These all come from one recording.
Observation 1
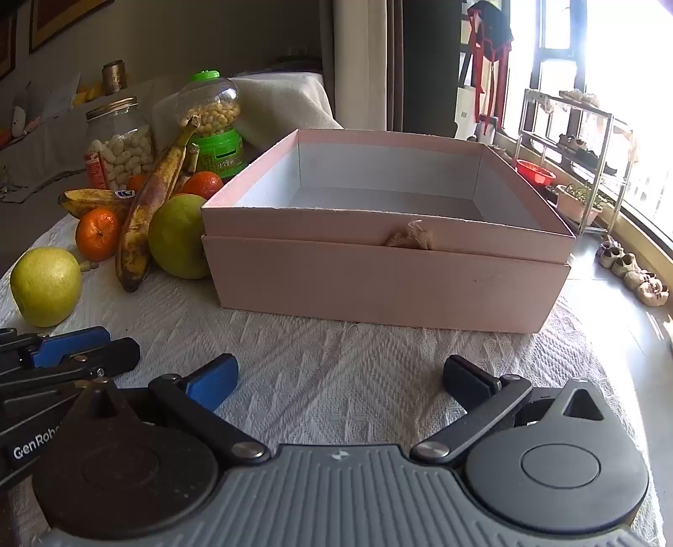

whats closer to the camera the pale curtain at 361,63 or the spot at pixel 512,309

Going with the spot at pixel 512,309.

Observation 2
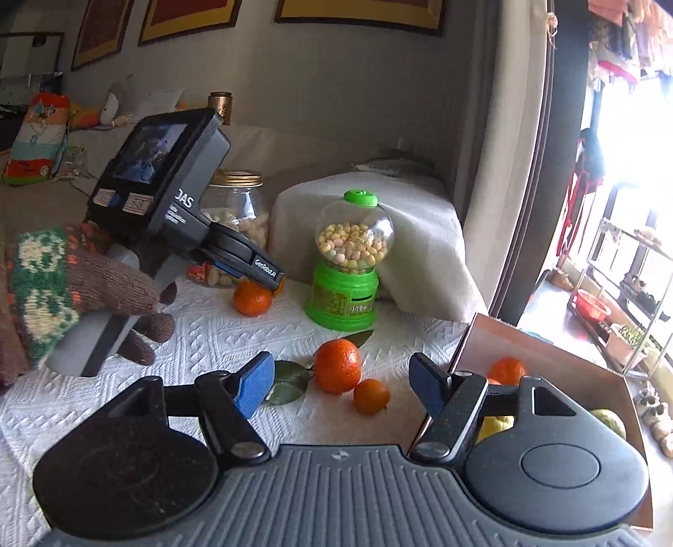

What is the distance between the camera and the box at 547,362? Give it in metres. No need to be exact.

It's 0.26 meters away.

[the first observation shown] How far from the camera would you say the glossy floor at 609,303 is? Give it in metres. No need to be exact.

It's roughly 0.96 meters from the lens.

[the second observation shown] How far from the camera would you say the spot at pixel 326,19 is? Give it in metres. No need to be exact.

The depth is 0.92 meters.

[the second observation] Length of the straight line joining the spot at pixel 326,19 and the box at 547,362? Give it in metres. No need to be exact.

1.34 meters or so.

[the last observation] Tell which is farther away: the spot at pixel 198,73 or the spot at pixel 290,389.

The spot at pixel 198,73, by depth.

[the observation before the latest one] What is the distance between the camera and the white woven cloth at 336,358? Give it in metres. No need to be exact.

I'd say 0.16 meters.

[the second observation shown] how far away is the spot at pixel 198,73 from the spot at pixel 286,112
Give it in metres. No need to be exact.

The distance is about 0.55 meters.

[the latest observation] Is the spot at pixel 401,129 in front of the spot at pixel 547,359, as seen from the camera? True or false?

False.

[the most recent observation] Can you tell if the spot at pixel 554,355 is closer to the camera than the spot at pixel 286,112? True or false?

True.

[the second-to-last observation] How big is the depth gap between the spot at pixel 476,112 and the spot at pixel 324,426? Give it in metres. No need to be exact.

Approximately 1.01 meters.

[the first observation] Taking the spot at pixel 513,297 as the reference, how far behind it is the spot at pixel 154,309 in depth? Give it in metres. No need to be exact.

Just about 0.03 meters.

